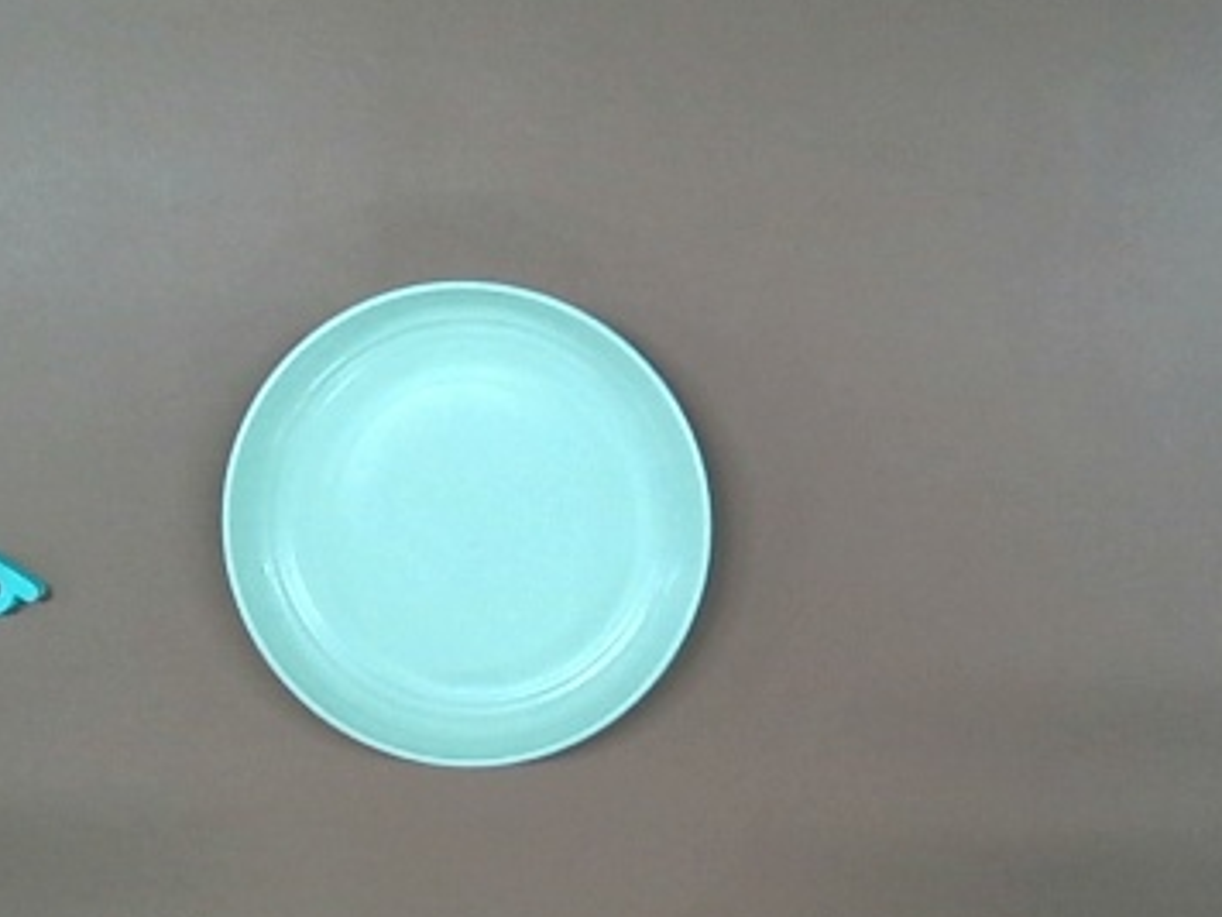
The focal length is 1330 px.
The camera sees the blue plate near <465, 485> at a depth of 558 mm.
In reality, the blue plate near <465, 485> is 198 mm wide.
